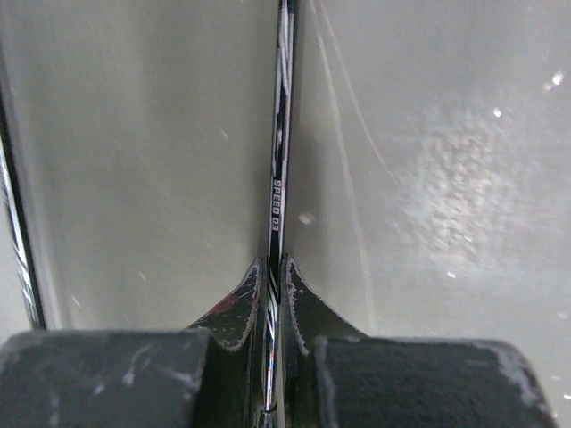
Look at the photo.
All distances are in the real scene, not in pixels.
How long would a straight line from the spot at (80, 61) to the spot at (496, 39) be? Tell me briefly.
Close to 155 millimeters.

Can you tell how far the spot at (400, 206) is from the camera? Answer in a sentence.
That's 137 millimeters.

How far away from the viewer does the spot at (277, 120) sit? Answer in a sentence.
I'd say 134 millimeters.

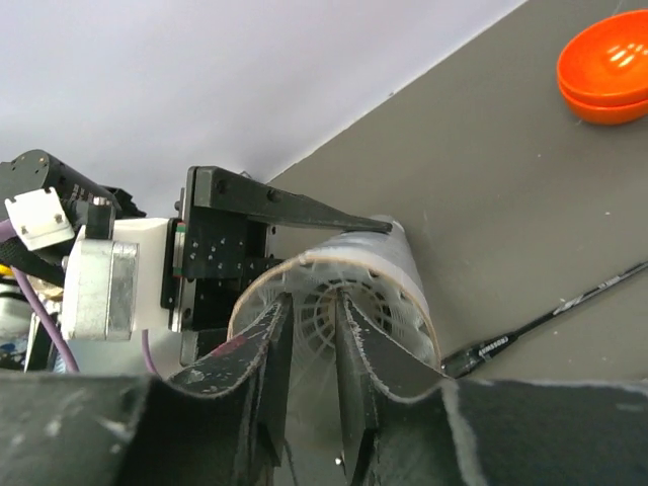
How long would a straight line from the spot at (261, 264) to the spot at (537, 311) be? Tell me briefly.
Close to 301 millimeters.

Can you tell how far the spot at (365, 229) is from the camera? Answer in a sentence.
That's 247 millimeters.

How far away from the viewer does the spot at (565, 116) sit? Answer in a sentence.
I'd say 483 millimeters.

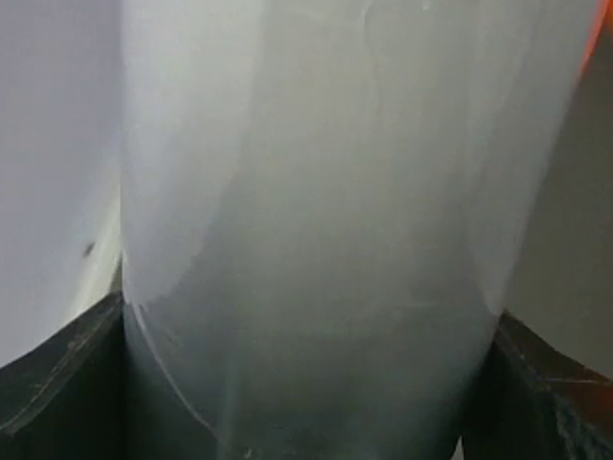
How long would a straight line from the spot at (255, 447) to the spot at (97, 28) be? Tell me briefly.
Close to 324 millimeters.

Can you tell how far the spot at (334, 154) is from the camera? Answer in a sentence.
That's 79 millimeters.

How far away from the viewer does the spot at (460, 43) sit? Answer in a sentence.
I'd say 75 millimeters.

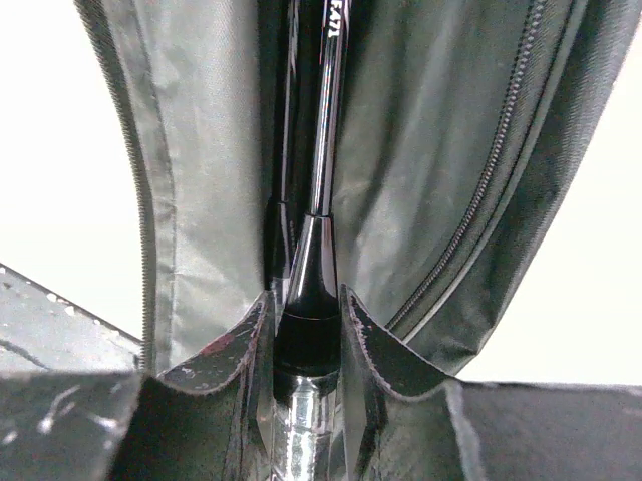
How long would a straight line from the spot at (581, 281) to the spot at (222, 149) be? Tell me briefly.
Close to 178 millimeters.

Can you tell how far the spot at (118, 50) is from the camera? Answer in a sentence.
That's 137 millimeters.

How far away from the viewer does the spot at (128, 352) sit? Answer in a sentence.
I'd say 272 millimeters.

